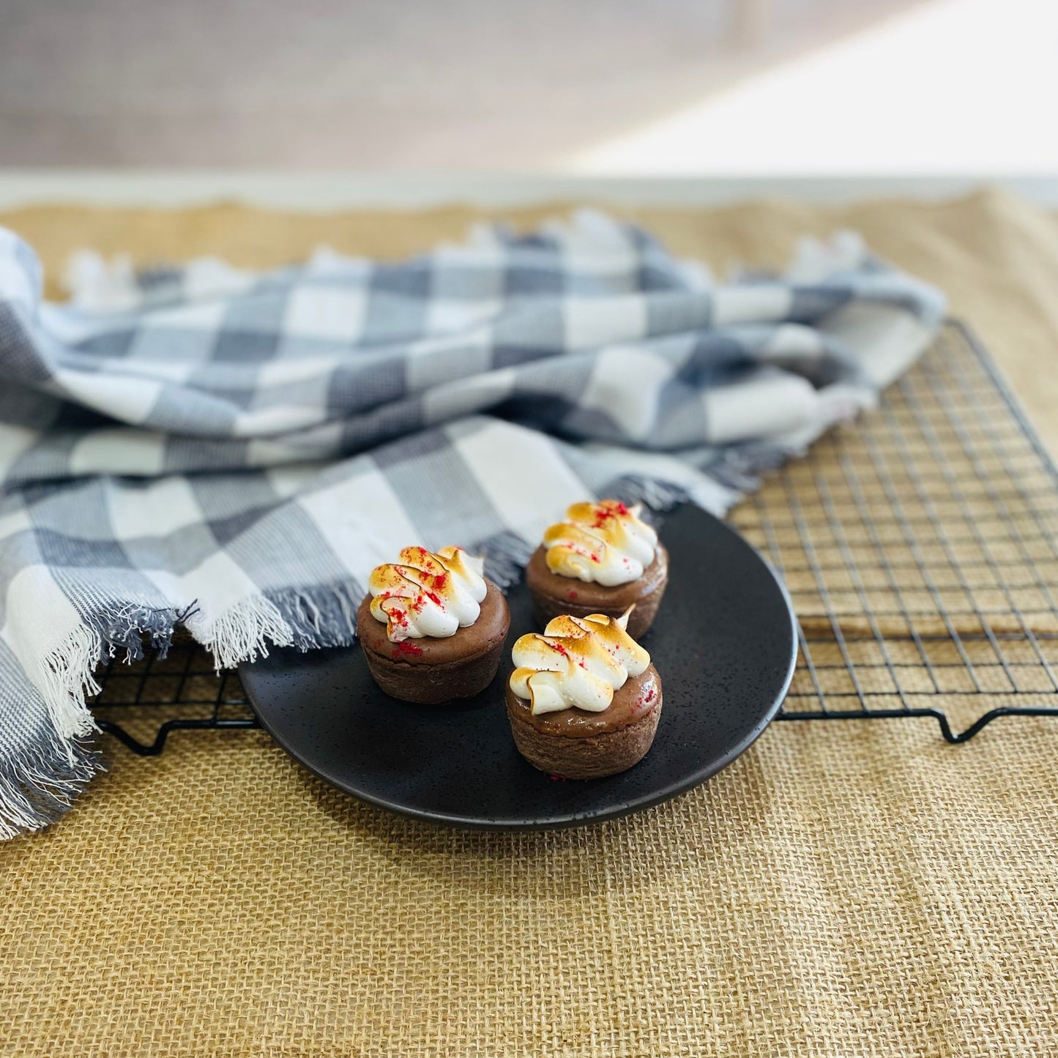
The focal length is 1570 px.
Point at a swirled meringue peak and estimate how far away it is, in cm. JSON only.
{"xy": [577, 662], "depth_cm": 56.7}
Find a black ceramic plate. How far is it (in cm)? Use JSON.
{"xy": [473, 737], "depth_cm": 59.9}
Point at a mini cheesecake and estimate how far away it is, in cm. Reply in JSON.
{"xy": [582, 698], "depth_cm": 56.0}
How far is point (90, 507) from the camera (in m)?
0.716
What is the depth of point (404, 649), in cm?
59.6
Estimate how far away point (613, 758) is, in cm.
56.8
